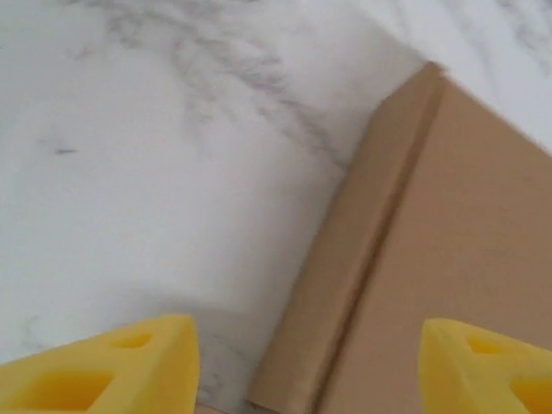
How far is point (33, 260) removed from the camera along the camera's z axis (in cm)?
17.6

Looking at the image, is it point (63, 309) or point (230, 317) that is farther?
point (230, 317)

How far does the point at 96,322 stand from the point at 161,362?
0.119m

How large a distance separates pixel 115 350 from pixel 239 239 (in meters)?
0.142

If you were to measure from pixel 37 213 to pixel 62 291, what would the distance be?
0.028m

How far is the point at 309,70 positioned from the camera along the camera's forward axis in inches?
9.83

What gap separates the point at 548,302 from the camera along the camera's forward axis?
0.224m

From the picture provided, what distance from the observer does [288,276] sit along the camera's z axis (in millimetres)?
232

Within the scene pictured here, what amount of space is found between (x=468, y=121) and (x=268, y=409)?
14.6 centimetres

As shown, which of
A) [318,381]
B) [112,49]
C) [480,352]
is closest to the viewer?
[480,352]

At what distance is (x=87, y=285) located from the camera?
18.5cm

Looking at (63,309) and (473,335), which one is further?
(63,309)

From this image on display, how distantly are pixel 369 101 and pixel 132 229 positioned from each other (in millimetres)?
144

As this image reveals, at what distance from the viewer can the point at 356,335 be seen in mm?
183

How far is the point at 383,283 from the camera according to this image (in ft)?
0.626

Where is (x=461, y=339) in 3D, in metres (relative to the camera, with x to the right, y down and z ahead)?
(0.029, 0.021, 0.080)

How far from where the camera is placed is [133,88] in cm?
20.0

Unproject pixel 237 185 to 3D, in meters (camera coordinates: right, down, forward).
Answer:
(-0.016, -0.009, 0.222)

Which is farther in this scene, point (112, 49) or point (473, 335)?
point (112, 49)

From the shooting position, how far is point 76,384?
7.5cm

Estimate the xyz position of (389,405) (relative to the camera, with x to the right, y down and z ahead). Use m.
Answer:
(0.041, 0.071, 0.184)

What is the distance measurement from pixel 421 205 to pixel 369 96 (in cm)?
9.0

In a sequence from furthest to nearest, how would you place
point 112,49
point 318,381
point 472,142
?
1. point 472,142
2. point 112,49
3. point 318,381
